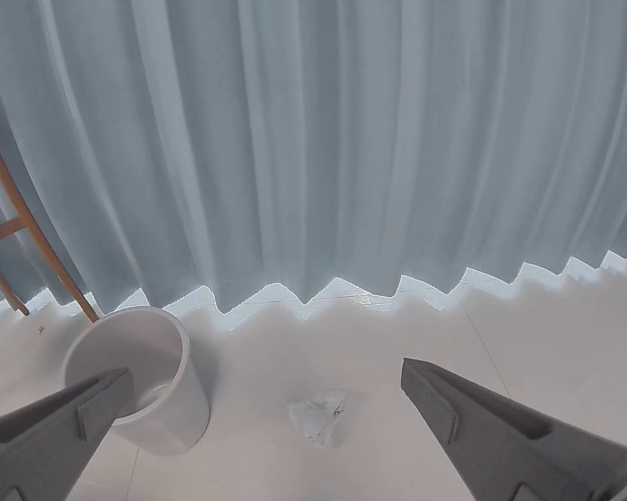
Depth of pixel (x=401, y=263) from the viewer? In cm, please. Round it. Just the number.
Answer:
77
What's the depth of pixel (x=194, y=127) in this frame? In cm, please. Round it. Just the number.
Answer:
46
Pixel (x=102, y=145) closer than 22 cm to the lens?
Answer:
no
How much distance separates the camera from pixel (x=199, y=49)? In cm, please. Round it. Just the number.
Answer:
41
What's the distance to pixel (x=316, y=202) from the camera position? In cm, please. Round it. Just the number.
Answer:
62
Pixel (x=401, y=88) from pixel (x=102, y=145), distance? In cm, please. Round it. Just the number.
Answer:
59
